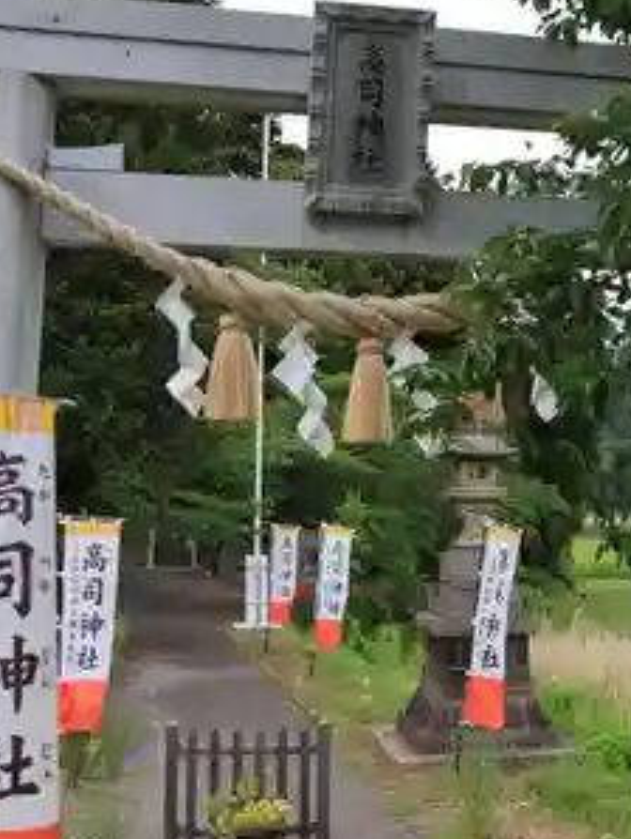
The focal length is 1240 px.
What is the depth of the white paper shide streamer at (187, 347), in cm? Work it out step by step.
Edge pixels: (177, 280), (192, 416)
Physical size ≈ 36.7 cm
Size in the image = sqrt((192 - 177)^2 + (416 - 280)^2) = 137 px
Depth = focal length * physical size / size in the image = 1240 * 36.7 / 137 = 332.2 cm
